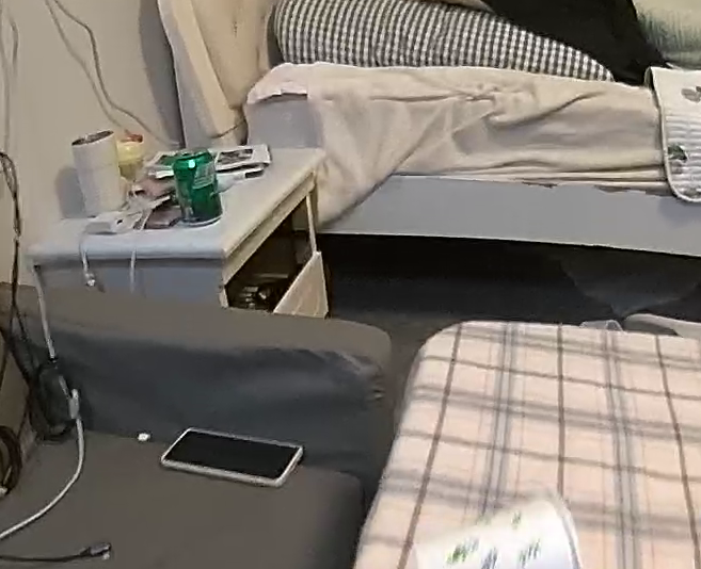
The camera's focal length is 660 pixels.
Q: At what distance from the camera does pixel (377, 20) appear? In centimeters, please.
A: Maybe 145.7 centimeters.
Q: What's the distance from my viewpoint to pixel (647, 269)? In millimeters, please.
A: It's about 1593 millimeters away.
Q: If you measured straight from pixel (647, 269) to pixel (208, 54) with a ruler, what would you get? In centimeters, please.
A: approx 118.9 centimeters
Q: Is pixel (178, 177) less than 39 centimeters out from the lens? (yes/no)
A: no
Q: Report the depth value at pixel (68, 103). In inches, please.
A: 42.9 inches or so.
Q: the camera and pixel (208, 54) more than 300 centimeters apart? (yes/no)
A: no
